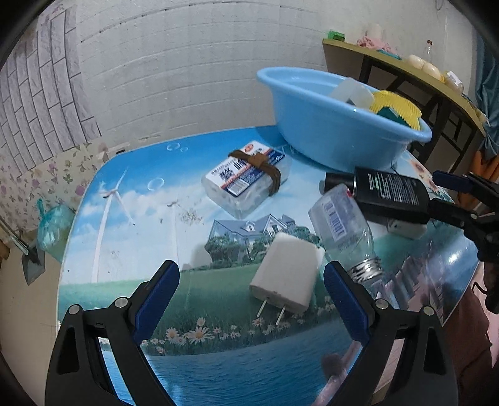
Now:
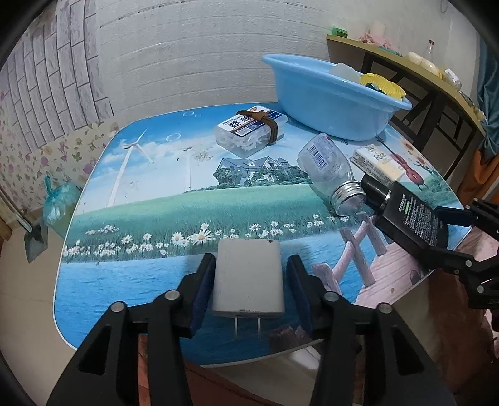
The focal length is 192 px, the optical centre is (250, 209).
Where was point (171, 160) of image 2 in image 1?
[155, 221]
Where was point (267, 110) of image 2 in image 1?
[265, 149]
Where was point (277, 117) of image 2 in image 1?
[279, 160]
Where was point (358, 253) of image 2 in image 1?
hidden
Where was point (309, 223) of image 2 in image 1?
[320, 309]
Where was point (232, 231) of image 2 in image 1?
[233, 328]
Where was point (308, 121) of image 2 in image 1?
[315, 157]
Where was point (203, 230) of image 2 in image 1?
[200, 326]
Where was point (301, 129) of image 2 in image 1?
[305, 165]
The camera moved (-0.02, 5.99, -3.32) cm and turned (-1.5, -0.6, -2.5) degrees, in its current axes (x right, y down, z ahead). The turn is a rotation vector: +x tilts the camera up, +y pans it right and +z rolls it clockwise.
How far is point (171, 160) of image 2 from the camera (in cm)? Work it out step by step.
In image 1: (155, 221)
Lens distortion: too large to triangulate
Estimated depth ≈ 20.2 cm
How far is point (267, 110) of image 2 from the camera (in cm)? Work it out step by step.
In image 1: (265, 149)
Lens distortion: too large to triangulate
Estimated depth ≈ 22.0 cm
